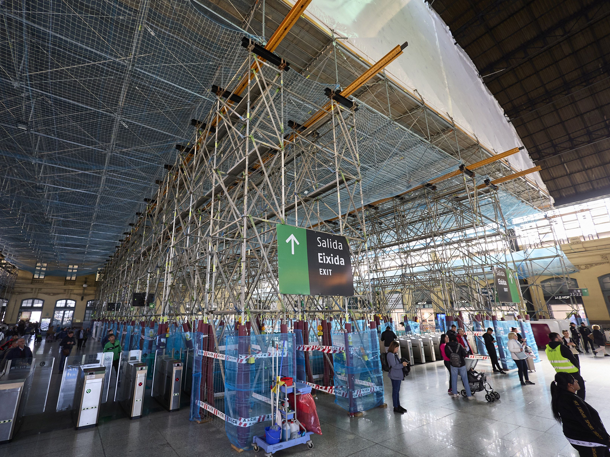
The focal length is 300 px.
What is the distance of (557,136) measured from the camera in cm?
1988

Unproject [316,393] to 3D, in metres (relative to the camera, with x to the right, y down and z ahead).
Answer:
(0.29, 4.48, 8.07)

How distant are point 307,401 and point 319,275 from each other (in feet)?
6.88

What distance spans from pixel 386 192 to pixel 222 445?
13525 mm

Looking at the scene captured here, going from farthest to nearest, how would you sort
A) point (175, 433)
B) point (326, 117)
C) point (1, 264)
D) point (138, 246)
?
point (1, 264) > point (138, 246) > point (326, 117) > point (175, 433)

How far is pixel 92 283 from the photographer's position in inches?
1513

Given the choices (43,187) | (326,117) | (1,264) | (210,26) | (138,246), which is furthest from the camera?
(1,264)

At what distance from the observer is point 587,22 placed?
15.0 metres

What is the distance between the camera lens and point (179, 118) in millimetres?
9567

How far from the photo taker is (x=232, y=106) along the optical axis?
867cm

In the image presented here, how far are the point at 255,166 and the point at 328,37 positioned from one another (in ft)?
13.7

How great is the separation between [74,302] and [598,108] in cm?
5244

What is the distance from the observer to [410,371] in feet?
36.5

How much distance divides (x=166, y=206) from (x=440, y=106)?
1165cm

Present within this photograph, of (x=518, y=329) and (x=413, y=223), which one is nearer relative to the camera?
(x=518, y=329)

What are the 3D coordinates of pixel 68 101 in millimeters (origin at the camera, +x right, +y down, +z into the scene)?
(-6997, -3739, 8300)

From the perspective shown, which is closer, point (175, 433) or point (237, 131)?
point (175, 433)

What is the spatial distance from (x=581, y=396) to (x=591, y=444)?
3.37 m

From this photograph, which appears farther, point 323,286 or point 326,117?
point 326,117

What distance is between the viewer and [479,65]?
58.9ft

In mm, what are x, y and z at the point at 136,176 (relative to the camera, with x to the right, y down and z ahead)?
(-7653, -2346, 12970)

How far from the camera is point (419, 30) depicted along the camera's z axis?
1164cm

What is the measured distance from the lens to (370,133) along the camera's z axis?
1151 cm
